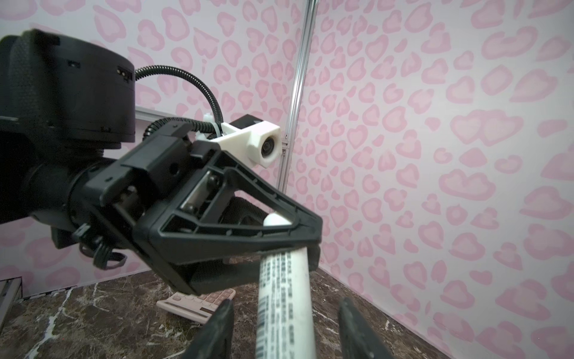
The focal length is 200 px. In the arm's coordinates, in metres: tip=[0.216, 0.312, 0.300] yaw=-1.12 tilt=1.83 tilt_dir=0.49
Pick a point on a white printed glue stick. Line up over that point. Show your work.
White printed glue stick: pixel (285, 295)
Where the gripper would land: (283, 295)
Error right in the picture ≈ 0.000 m
Error up in the picture ≈ -0.004 m
Picture right, in the arm's axes = (cos(yaw), sin(yaw)) = (cos(-1.12), sin(-1.12)) = (0.436, -0.900)
Picture up, in the arm's axes = (-sin(yaw), cos(yaw)) = (0.900, 0.436)
Move = error right × picture right + error up × picture up = 0.000 × (0.436, -0.900) + (-0.004) × (0.900, 0.436) = (-0.004, -0.002) m
Goal = tip + move = (0.216, 0.312) + (-0.004, -0.002) = (0.212, 0.310) m
Distance to move = √((-0.004)² + (-0.002)²) = 0.004 m
Lined up before moving (within 0.02 m)? 0.004 < 0.02, so yes
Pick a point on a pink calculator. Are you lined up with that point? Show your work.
Pink calculator: pixel (199, 303)
Where the gripper would land: (283, 295)
Error right in the picture ≈ -0.140 m
Error up in the picture ≈ 0.300 m (measured parallel to the ground, though from here the point appears below the landing spot)
Picture right, in the arm's axes = (cos(yaw), sin(yaw)) = (cos(-1.12), sin(-1.12)) = (0.436, -0.900)
Picture up, in the arm's axes = (-sin(yaw), cos(yaw)) = (0.900, 0.436)
Move = error right × picture right + error up × picture up = -0.140 × (0.436, -0.900) + 0.300 × (0.900, 0.436) = (0.209, 0.257) m
Goal = tip + move = (0.216, 0.312) + (0.209, 0.257) = (0.425, 0.569) m
Distance to move = √(0.209² + 0.257²) = 0.331 m
Lined up (within 0.02 m)? 0.331 ≥ 0.02, so no
